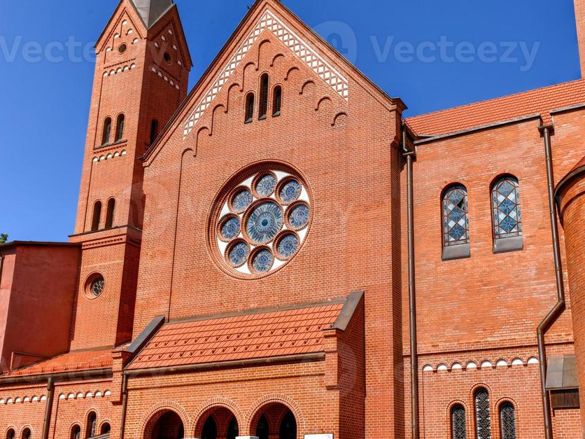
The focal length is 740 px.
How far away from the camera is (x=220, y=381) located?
19088 mm

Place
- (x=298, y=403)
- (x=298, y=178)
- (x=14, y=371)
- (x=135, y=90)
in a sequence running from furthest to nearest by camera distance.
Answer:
1. (x=135, y=90)
2. (x=14, y=371)
3. (x=298, y=178)
4. (x=298, y=403)

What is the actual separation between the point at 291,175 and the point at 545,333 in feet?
29.3

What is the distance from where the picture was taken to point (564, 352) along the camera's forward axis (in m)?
16.8

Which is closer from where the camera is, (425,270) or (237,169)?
(425,270)

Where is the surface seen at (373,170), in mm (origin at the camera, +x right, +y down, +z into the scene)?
(2236, -1352, 20436)

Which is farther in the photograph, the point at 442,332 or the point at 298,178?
the point at 298,178

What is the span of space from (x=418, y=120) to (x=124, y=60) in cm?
1374

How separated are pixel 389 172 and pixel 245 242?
5092 millimetres

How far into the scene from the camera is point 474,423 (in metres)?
17.5

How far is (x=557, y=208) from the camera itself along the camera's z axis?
58.8ft

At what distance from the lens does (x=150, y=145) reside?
31.1 meters

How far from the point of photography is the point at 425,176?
67.7ft

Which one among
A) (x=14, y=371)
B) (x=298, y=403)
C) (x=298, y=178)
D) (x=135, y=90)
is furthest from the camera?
(x=135, y=90)

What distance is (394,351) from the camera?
1845 cm

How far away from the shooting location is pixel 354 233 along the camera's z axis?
20076 millimetres

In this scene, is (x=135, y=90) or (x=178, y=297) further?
(x=135, y=90)

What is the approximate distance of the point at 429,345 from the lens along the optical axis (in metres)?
18.7

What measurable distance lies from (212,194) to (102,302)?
7.27 m

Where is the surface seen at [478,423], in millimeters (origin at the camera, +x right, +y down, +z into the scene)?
(4491, 4941, 17566)

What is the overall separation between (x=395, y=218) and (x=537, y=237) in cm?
384

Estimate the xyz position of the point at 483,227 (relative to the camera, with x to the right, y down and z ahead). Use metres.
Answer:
(5.03, 0.20, 19.24)

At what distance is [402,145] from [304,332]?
6.05 meters
